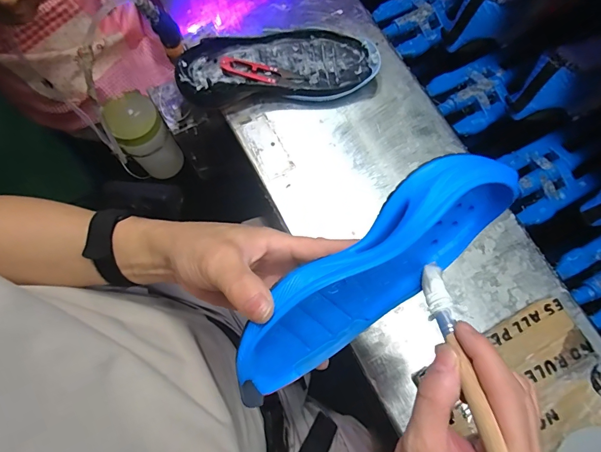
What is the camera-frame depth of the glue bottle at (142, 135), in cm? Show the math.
Opposite edges: (120, 95), (170, 178)
Real size parallel to the image plane ≈ 14.6 cm
Size in the image = sqrt((170 - 120)^2 + (178 - 95)^2) = 97 px
Focal length ≈ 380 px
Depth = focal length * real size / size in the image = 380 * 14.6 / 97 = 57.2 cm
